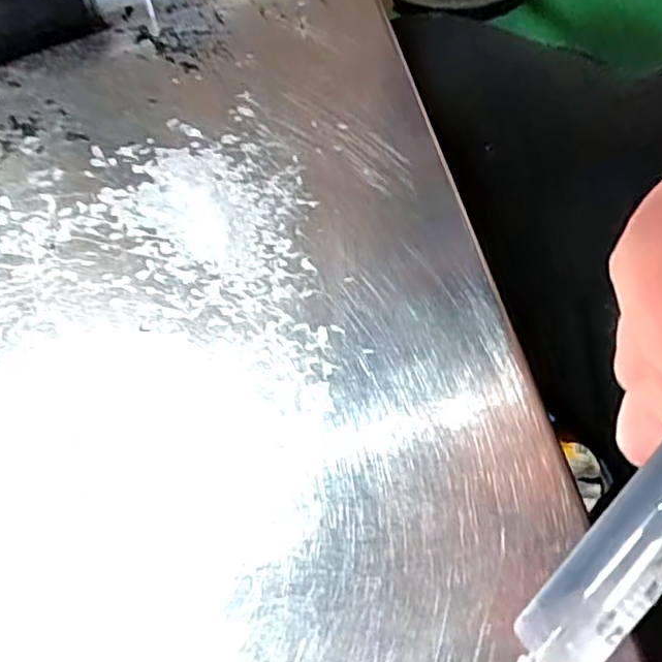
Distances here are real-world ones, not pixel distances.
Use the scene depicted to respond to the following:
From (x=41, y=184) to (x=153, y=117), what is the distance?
0.046 m

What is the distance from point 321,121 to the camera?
25.3cm

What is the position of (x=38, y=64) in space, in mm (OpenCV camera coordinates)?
(-108, -99, 261)

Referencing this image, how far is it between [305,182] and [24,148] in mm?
101

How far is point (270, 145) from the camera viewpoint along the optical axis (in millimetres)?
249

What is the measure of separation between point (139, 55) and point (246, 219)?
3.30 inches

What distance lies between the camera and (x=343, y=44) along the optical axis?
0.269m

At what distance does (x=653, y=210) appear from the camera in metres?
0.137

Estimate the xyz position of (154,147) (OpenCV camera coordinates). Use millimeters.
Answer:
(-63, -66, 248)

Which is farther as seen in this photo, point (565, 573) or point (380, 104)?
point (380, 104)

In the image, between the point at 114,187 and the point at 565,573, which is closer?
the point at 565,573

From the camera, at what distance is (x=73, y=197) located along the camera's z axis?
24.1 centimetres

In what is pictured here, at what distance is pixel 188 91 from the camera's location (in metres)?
0.259

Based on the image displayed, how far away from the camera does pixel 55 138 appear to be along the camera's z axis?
249 mm

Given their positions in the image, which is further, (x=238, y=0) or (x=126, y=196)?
(x=238, y=0)

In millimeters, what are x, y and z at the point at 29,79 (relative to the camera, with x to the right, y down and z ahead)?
(-111, -92, 258)

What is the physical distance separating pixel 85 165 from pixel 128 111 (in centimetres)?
2.7

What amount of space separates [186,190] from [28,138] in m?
0.061

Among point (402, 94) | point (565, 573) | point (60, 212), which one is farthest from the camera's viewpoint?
point (402, 94)

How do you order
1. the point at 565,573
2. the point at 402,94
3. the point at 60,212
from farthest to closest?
the point at 402,94 → the point at 60,212 → the point at 565,573

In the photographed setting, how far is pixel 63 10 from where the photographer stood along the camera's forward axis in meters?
0.259

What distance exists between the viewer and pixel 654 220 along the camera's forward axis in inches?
5.32

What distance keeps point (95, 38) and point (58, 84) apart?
0.025 m
